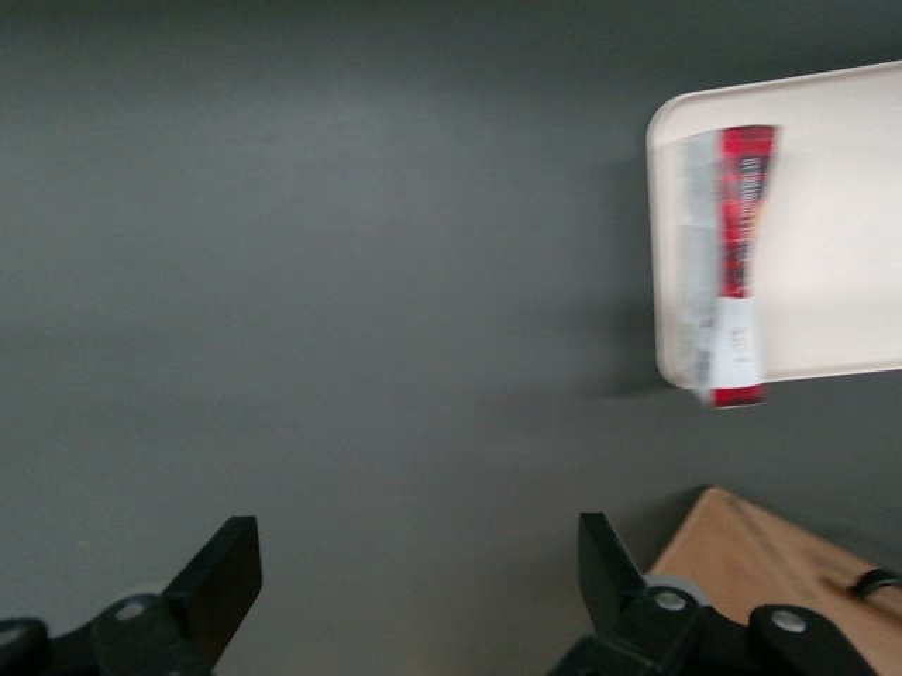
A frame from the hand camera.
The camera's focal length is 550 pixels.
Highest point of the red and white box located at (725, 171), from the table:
11.0 cm
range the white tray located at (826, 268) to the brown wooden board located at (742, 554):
26.7 cm
